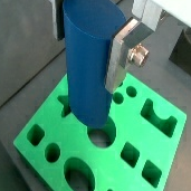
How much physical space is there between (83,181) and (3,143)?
16.8cm

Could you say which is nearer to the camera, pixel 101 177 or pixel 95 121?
pixel 95 121

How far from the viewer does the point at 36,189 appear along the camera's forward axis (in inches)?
12.09

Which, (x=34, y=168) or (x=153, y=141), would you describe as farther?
(x=153, y=141)

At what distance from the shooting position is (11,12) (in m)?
0.367

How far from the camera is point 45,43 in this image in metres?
0.422

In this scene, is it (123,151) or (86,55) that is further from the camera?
(123,151)

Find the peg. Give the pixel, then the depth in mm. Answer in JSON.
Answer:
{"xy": [87, 62], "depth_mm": 140}

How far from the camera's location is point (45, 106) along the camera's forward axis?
0.325m

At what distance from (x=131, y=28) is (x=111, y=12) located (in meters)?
0.037

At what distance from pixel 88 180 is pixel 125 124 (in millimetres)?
102

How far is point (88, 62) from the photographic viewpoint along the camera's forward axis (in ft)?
0.458

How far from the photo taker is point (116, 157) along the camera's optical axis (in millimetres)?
299

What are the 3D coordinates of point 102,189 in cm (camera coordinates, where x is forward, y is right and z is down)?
(27.5, 1.0, 10.9)

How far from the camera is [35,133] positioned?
1.050 feet

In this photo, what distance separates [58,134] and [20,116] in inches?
4.55

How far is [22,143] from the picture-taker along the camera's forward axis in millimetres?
289

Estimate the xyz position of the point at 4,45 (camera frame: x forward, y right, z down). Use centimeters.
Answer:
(36.3, -19.9, -8.3)
